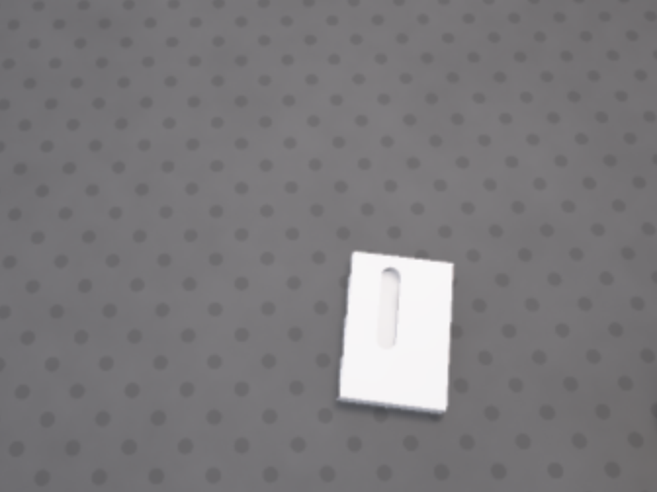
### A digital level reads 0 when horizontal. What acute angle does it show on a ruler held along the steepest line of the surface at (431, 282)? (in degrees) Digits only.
0

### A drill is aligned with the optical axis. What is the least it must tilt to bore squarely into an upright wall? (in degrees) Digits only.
70

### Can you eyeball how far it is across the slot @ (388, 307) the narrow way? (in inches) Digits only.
0.4

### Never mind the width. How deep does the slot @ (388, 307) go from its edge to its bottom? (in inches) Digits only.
0.3

